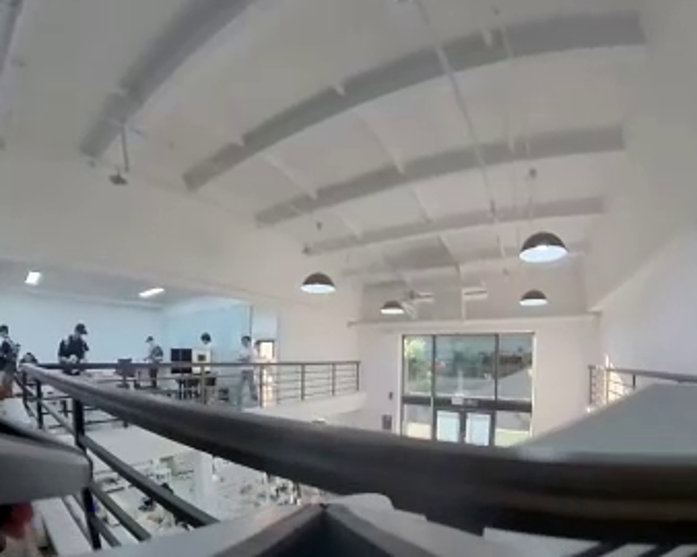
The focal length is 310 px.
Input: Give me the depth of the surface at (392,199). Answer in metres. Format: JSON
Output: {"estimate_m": 4.87}
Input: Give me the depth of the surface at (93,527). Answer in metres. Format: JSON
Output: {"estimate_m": 0.73}
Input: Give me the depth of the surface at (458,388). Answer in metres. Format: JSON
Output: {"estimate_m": 5.52}
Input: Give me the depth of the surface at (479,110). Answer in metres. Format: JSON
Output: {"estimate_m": 3.16}
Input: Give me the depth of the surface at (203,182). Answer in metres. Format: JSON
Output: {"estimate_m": 4.15}
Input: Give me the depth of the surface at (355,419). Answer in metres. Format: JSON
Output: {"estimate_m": 6.03}
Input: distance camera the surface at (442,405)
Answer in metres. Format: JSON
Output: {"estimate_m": 5.55}
